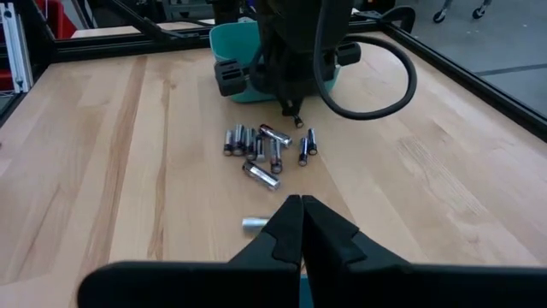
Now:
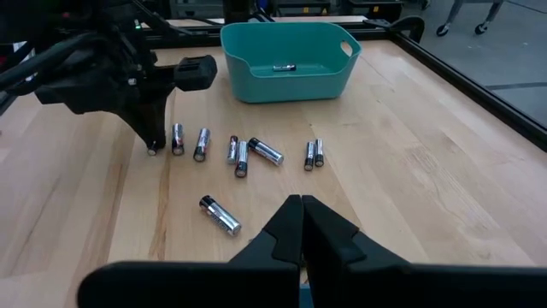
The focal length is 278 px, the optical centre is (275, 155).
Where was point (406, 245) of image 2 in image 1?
[396, 234]
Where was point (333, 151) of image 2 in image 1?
[326, 144]
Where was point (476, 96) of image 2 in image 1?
[467, 83]
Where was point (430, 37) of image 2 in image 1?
[426, 24]
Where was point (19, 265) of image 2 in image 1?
[25, 269]
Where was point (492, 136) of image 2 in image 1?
[483, 122]
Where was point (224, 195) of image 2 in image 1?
[219, 191]
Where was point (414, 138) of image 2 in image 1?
[405, 128]
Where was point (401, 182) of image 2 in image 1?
[392, 172]
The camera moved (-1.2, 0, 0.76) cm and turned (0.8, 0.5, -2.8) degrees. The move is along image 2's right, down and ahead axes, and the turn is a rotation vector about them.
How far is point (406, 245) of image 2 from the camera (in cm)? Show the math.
In image 1: (396, 234)
Lens distortion: small
With the camera's turn undone = (396, 234) rotated by (-0.8, -0.5, 2.8) degrees = (390, 244)
Disparity in x = 390 - 406 = -16 px
Pixels from centre = 390 - 275 = 115 px
Depth = (focal length × move right - pixels from centre × move ahead) / disparity = (278 × (-1.2) - 115 × 0.76) / (-16) = (-333.6 - 87.4) / (-16) = -421 / (-16) = 26.3 cm
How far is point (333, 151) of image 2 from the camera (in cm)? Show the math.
In image 1: (326, 144)
Lens distortion: small
With the camera's turn undone = (326, 144) rotated by (-0.8, -0.5, 2.8) degrees = (324, 150)
Disparity in x = 324 - 333 = -9 px, too small to triangulate
Estimated depth ≈ 35.4 cm
